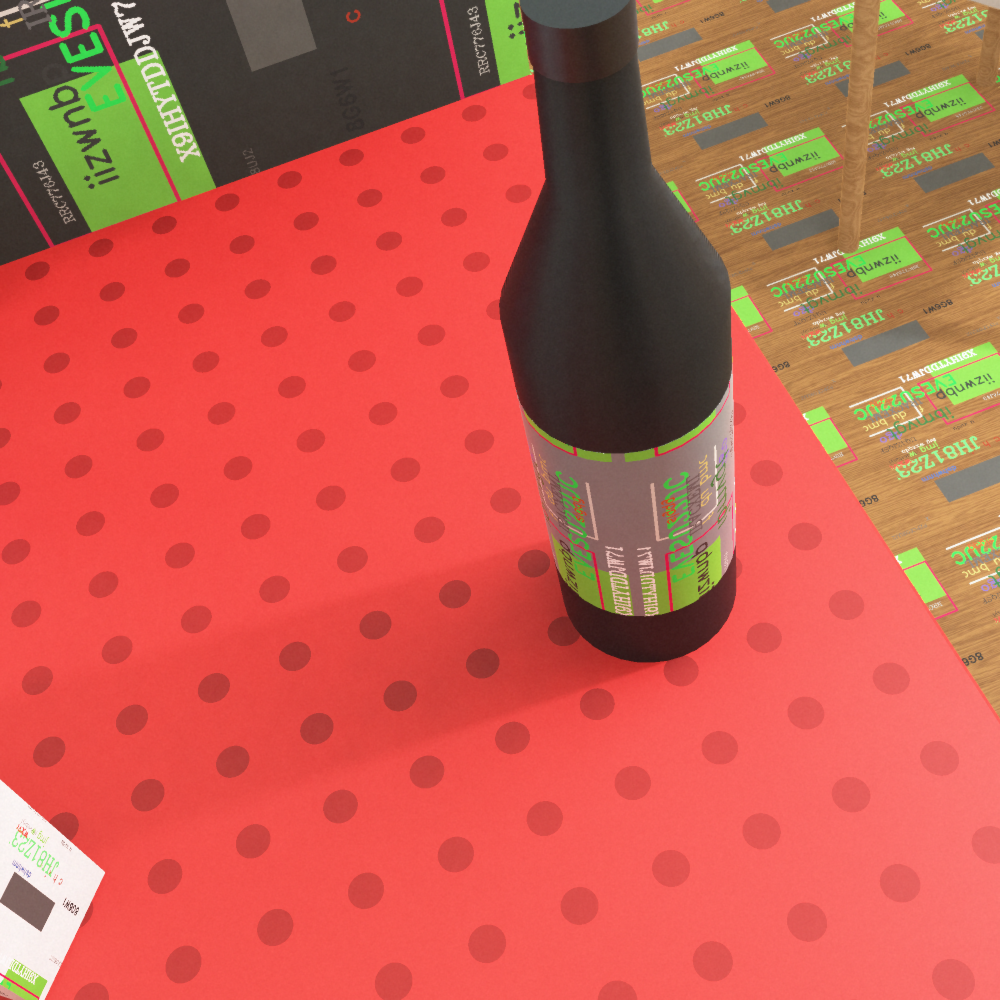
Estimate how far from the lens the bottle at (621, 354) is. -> Approx. 42.0 cm.
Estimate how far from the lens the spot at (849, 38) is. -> Approx. 205.9 cm.
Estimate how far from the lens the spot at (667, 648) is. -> Approx. 56.8 cm.
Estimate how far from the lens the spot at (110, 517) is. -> Approx. 66.6 cm.
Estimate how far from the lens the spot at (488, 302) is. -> Approx. 70.9 cm.
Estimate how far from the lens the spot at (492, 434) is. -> Approx. 65.9 cm.
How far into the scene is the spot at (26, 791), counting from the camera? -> Approx. 58.8 cm.
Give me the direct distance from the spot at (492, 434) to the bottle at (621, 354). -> Approx. 24.3 cm.
